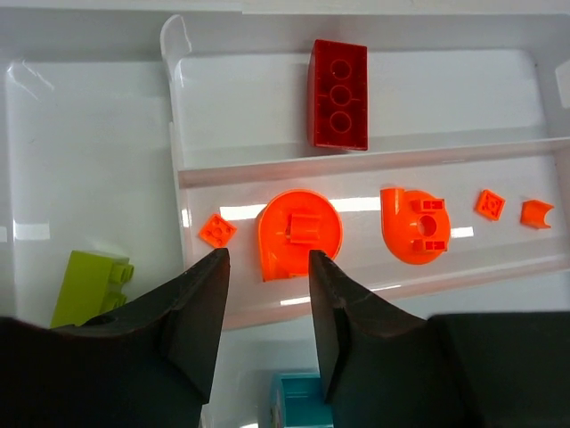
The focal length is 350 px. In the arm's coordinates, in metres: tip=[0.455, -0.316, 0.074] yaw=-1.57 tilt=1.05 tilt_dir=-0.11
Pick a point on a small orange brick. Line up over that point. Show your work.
Small orange brick: at (218, 231)
Spot straight below the gripper: (263, 259)
Offset right in the picture ≈ -0.024 m
Offset up in the picture ≈ 0.017 m
Picture right, in the arm's axes = (cos(yaw), sin(yaw)) = (cos(-1.57), sin(-1.57)) = (0.001, -1.000)
Picture up, in the arm's axes = (-sin(yaw), cos(yaw)) = (1.000, 0.001)
Move = offset right * picture right + offset up * picture up = -0.024 * (0.001, -1.000) + 0.017 * (1.000, 0.001) = (0.017, 0.024) m
Target = tip + move = (0.455, -0.316) + (0.017, 0.024) = (0.472, -0.292) m
Length of the move = sqrt(0.017^2 + 0.024^2) = 0.029 m
Lined up before the move (within 0.02 m)? 0.029 >= 0.02, so no
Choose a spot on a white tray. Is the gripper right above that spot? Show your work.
White tray: at (466, 88)
Spot straight below the gripper: (263, 259)
Offset right in the picture ≈ 0.143 m
Offset up in the picture ≈ 0.119 m
Picture right, in the arm's axes = (cos(yaw), sin(yaw)) = (cos(-1.57), sin(-1.57)) = (0.001, -1.000)
Picture up, in the arm's axes = (-sin(yaw), cos(yaw)) = (1.000, 0.001)
Move = offset right * picture right + offset up * picture up = 0.143 * (0.001, -1.000) + 0.119 * (1.000, 0.001) = (0.119, -0.143) m
Target = tip + move = (0.455, -0.316) + (0.119, -0.143) = (0.574, -0.459) m
Length of the move = sqrt(0.119^2 + (-0.143)^2) = 0.186 m
Lined up (within 0.02 m)? 0.186 >= 0.02, so no
